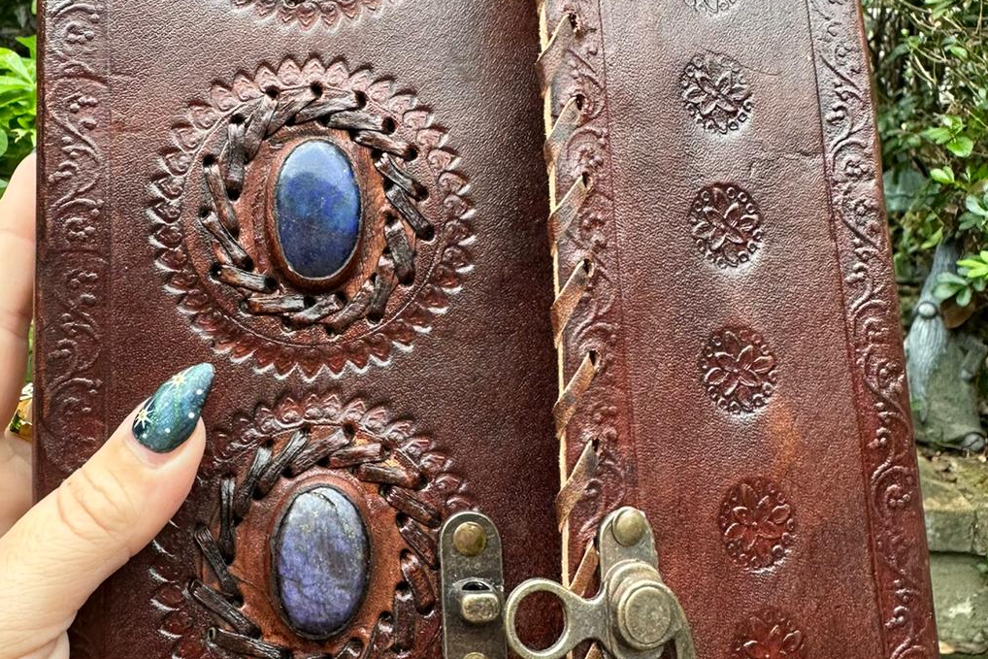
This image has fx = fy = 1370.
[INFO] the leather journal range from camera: 30.0 cm.
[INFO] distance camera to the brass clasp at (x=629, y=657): 27.5 cm.
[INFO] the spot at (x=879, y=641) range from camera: 30.5 cm.
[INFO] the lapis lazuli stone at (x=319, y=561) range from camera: 28.3 cm.
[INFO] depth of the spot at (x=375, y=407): 29.3 cm.
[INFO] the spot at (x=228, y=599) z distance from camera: 28.4 cm.
